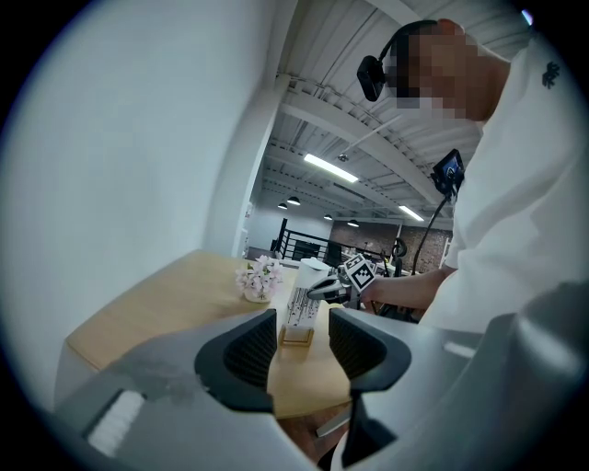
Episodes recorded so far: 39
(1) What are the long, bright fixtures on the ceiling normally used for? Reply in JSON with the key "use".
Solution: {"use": "lighting the room"}
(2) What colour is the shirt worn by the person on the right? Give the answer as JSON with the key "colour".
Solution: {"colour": "white"}
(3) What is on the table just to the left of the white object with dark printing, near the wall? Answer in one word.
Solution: Flowers
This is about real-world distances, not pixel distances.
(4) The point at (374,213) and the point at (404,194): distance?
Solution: approx. 48.2 inches
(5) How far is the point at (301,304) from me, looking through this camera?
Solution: approx. 15.7 inches
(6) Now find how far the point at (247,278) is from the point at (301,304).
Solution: approx. 9.0 inches
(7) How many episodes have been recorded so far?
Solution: So far, 39 episodes have been recorded.
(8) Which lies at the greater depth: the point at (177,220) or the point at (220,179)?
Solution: the point at (220,179)
